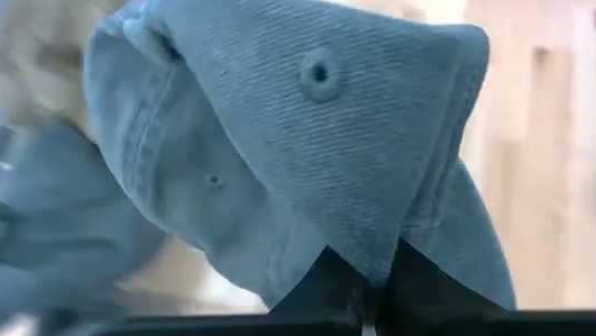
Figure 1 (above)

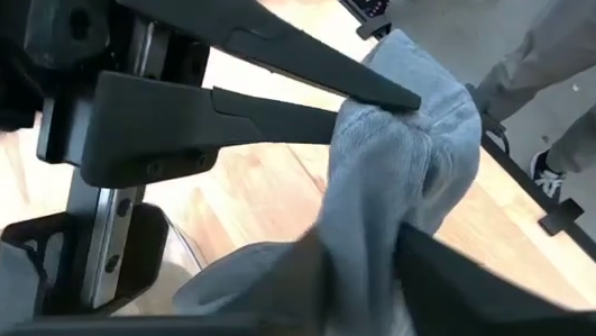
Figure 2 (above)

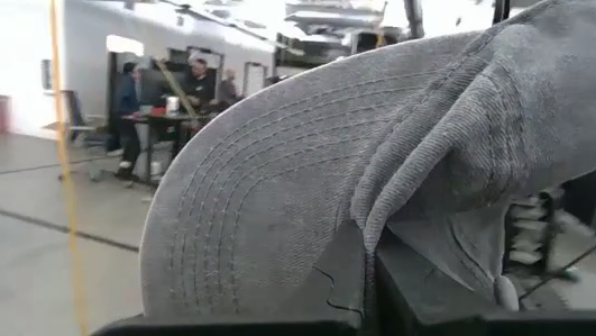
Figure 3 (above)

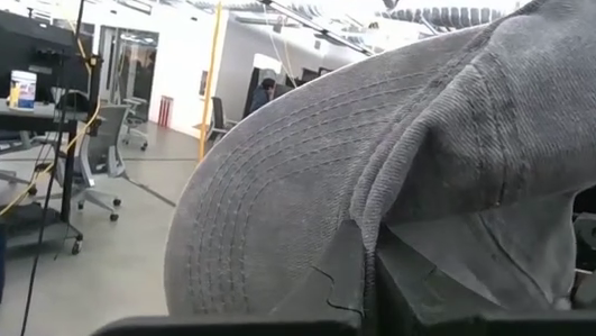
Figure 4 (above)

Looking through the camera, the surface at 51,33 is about 226.0 cm away.
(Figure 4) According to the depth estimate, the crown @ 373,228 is 9.3 cm from the camera.
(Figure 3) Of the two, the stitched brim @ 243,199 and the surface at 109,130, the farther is the surface at 109,130.
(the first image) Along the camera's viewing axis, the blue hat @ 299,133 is 8.7 cm out.
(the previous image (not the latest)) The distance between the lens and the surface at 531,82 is 10.4 cm.
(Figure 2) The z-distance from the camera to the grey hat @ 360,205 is 9.2 cm.
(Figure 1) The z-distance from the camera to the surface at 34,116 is 36.8 cm.
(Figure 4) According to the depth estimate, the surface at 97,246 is 280.9 cm from the camera.
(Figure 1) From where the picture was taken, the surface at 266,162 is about 9.3 cm away.
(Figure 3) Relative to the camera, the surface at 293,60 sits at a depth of 553.8 cm.
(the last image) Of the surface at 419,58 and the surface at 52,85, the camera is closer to the surface at 419,58.
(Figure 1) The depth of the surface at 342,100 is 8.1 cm.
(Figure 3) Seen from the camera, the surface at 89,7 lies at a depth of 522.8 cm.
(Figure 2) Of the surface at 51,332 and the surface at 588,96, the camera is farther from the surface at 588,96.
